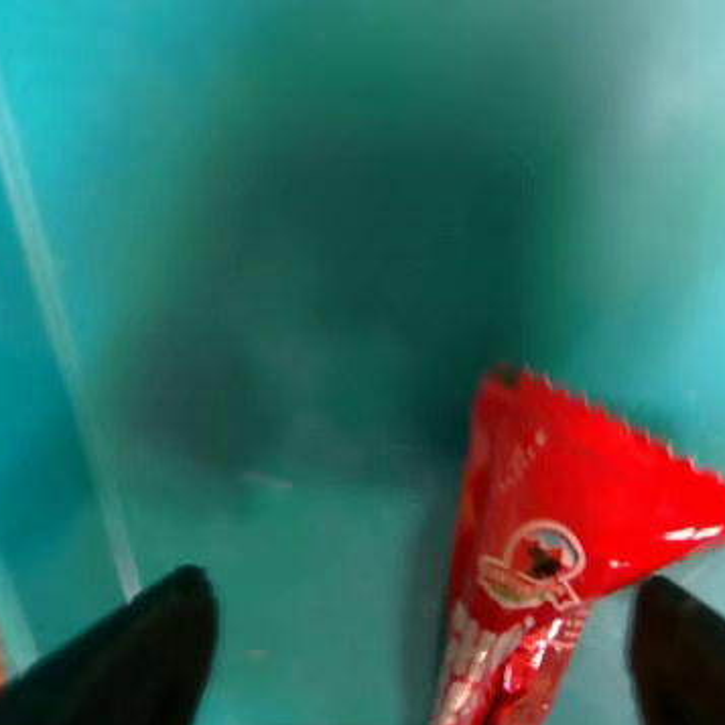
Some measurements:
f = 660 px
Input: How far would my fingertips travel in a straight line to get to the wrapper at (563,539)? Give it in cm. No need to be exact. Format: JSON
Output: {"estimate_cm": 3}
